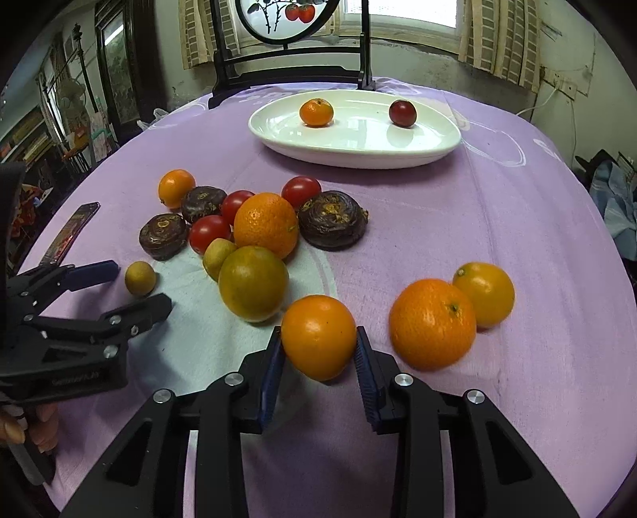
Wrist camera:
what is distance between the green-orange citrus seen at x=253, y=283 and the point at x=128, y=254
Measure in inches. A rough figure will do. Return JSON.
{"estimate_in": 6}

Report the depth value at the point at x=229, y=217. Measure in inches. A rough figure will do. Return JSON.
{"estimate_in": 6}

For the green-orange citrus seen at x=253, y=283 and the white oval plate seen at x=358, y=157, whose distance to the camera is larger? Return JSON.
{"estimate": "white oval plate"}

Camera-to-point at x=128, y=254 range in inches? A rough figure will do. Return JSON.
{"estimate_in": 7}

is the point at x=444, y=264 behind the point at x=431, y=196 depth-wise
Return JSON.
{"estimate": false}

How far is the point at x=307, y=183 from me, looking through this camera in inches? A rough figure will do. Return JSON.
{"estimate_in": 7}

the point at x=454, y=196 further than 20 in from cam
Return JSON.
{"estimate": false}

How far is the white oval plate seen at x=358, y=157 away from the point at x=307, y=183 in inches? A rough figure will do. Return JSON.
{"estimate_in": 2}

